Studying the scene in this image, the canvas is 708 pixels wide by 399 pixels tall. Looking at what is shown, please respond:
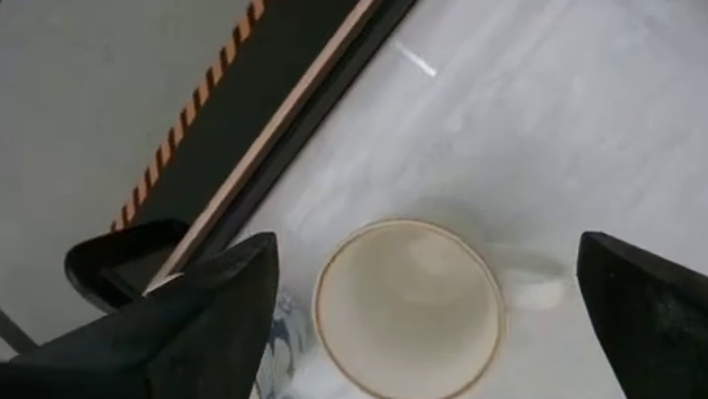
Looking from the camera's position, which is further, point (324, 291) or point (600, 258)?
point (324, 291)

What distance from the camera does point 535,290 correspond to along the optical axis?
0.24m

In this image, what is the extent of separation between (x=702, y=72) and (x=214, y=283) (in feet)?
1.11

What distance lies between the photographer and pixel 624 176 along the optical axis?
0.32m

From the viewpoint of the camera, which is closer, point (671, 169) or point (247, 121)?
point (671, 169)

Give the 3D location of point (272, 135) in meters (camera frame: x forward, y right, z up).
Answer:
(0.357, -0.056, 0.045)

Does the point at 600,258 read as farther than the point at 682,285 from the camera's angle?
Yes

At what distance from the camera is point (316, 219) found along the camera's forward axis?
0.38 metres

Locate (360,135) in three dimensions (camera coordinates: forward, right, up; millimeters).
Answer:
(360, 5, 46)

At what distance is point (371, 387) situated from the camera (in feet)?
0.84

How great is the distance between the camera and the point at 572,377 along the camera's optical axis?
347 mm

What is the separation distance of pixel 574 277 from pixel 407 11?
8.44 inches

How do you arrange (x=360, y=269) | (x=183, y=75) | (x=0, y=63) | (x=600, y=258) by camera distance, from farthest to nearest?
(x=0, y=63) → (x=183, y=75) → (x=360, y=269) → (x=600, y=258)

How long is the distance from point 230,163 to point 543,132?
0.745ft

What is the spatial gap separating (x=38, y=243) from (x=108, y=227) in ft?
0.78

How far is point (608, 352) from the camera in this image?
9.5 cm

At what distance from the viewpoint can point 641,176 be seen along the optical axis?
317 mm

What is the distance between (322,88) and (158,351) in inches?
11.81

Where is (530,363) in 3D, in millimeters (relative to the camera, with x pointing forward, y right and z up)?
(353, 124, -115)

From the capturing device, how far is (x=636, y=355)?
0.09 m

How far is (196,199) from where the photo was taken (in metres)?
0.41

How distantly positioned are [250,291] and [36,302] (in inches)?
67.56

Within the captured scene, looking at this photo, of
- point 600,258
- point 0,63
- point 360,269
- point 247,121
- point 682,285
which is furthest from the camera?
point 0,63
